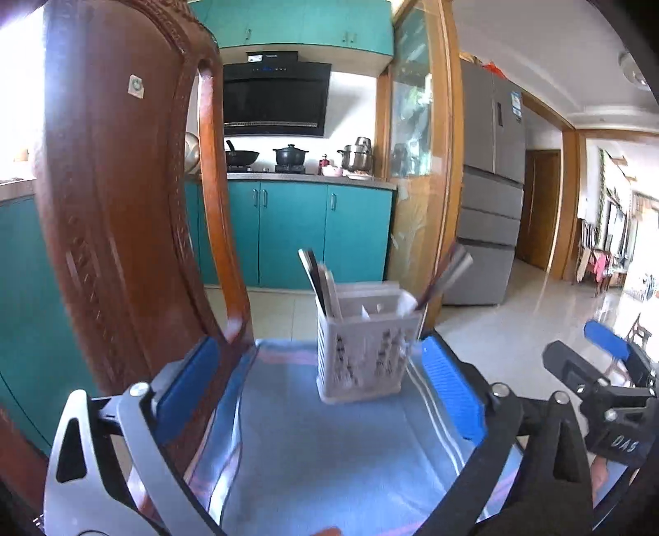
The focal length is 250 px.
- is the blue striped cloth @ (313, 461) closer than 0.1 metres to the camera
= No
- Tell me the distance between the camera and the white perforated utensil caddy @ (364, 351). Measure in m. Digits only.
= 0.31
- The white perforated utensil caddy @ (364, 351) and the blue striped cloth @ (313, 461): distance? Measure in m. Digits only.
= 0.16
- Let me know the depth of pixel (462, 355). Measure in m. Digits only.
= 1.13
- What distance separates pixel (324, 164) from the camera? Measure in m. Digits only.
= 1.85
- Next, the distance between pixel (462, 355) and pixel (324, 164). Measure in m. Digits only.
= 1.62
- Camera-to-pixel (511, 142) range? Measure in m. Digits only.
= 1.29
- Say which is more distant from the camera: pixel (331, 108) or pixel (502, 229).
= pixel (331, 108)
